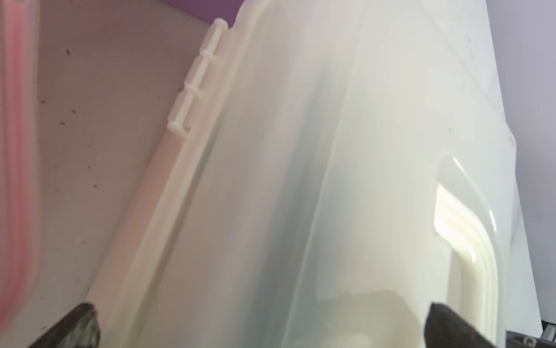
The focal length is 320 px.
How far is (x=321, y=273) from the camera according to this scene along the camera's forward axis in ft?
0.388

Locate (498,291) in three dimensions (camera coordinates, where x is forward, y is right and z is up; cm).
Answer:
(16.6, 10.6, -5.2)

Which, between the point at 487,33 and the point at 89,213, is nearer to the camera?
the point at 89,213

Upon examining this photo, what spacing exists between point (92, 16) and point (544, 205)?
0.734m

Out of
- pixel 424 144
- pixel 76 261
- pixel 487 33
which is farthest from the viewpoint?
pixel 487 33

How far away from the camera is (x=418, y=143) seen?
0.136m

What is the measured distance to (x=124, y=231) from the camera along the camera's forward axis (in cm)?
17.0

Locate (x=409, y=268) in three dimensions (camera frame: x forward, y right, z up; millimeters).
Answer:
(143, 55, -36)

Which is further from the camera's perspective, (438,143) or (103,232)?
(103,232)

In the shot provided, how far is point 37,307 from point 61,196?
46mm

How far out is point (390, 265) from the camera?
0.138 m

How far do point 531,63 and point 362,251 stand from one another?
65.3cm

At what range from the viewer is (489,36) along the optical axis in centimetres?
55.6

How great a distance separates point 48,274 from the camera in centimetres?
15.1

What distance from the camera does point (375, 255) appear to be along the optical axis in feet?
0.438

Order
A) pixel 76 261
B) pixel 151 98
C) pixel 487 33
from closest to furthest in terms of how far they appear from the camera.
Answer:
pixel 76 261
pixel 151 98
pixel 487 33

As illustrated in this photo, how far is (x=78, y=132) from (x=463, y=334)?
0.568 feet

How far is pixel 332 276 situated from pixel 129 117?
0.131 meters

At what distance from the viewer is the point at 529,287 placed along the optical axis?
1.923ft

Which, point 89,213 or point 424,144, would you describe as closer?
point 424,144

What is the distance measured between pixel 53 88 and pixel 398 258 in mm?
176

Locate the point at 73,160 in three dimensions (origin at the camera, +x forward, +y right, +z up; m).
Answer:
(0.158, -0.102, 0.007)

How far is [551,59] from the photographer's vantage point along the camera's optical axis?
1.835ft
